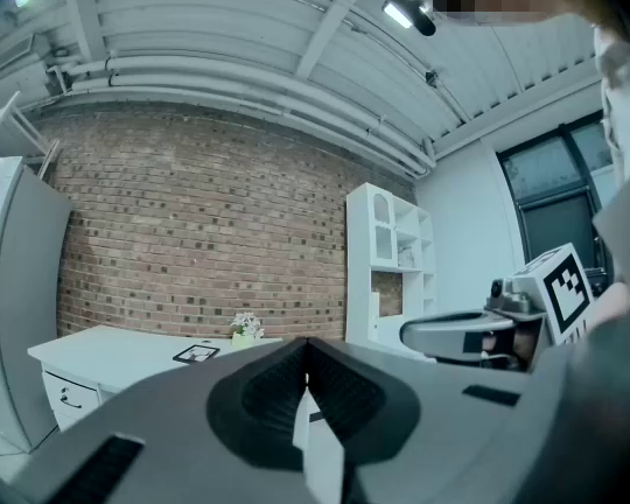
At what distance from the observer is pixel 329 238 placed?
4.739ft

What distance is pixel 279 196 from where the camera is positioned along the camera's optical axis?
50.91 inches

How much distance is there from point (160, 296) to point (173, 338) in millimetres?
268

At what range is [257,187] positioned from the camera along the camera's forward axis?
1220 mm

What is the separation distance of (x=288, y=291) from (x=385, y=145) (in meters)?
1.695

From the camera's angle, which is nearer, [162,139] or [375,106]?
[162,139]

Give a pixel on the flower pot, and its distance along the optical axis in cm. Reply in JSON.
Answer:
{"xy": [245, 328], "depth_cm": 85.1}

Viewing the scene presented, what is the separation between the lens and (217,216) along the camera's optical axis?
106.3cm

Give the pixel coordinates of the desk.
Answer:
(105, 361)

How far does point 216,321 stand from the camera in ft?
3.166

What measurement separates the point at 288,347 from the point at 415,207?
1891 millimetres

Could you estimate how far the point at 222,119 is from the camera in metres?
1.155

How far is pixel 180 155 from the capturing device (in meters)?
0.973

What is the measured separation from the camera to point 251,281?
3.643ft

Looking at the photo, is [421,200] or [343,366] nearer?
[343,366]

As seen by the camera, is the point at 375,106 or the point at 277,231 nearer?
the point at 277,231

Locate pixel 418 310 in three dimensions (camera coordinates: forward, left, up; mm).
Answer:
(1465, -954, -539)

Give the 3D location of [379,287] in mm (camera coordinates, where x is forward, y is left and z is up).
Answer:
(1572, -601, -329)

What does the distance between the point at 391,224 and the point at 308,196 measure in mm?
709
